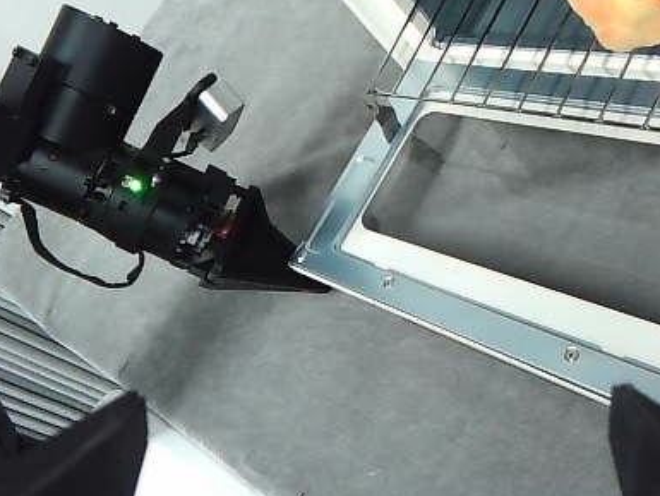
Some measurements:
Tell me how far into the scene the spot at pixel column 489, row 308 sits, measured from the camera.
402 millimetres
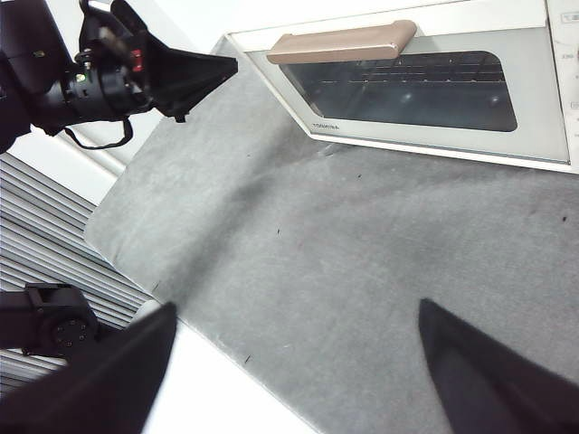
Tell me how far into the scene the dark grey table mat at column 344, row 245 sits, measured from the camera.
453 millimetres
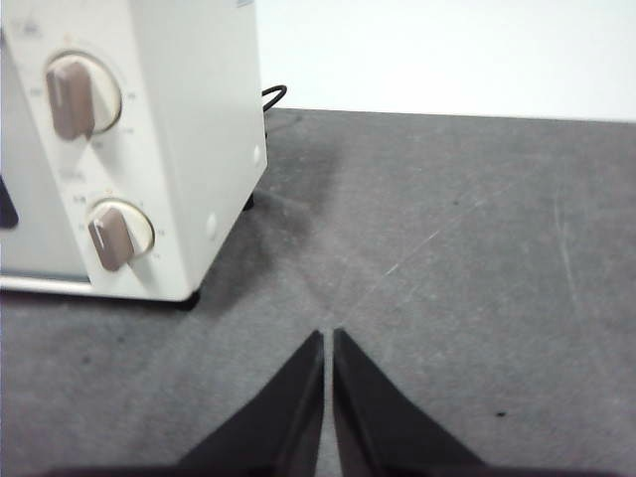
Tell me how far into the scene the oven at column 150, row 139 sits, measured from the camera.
223 millimetres
